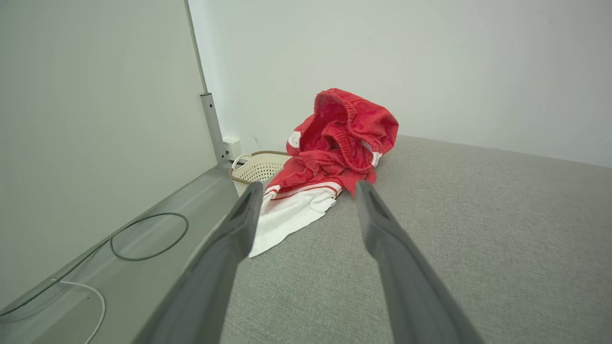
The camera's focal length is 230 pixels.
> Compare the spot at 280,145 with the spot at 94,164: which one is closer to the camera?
the spot at 94,164
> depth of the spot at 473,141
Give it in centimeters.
58.0 cm
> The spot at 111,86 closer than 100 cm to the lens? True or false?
true
